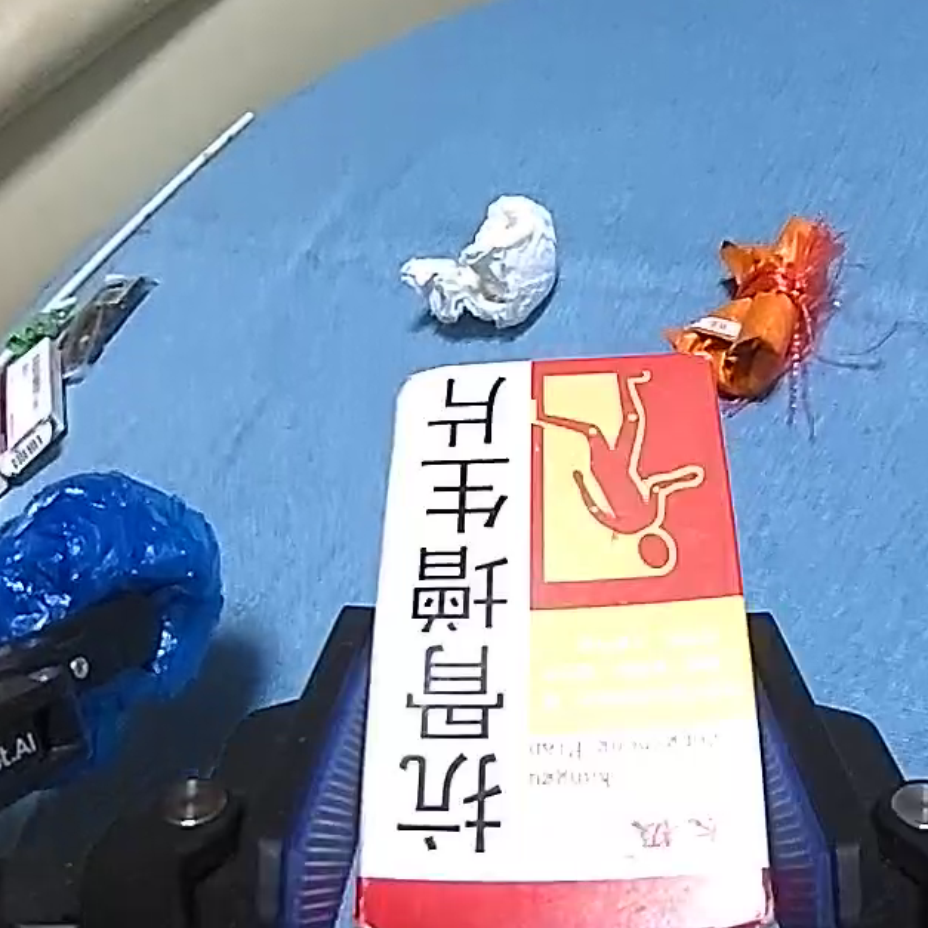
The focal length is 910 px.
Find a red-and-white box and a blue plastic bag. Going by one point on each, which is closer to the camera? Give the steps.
Red-and-white box: at (558, 705), depth ~ 9.6 cm
Blue plastic bag: at (89, 538), depth ~ 20.9 cm
Comparison: 9.6 < 20.9
Answer: red-and-white box
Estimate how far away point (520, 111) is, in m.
0.56
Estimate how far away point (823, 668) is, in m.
0.22
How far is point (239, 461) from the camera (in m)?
0.39
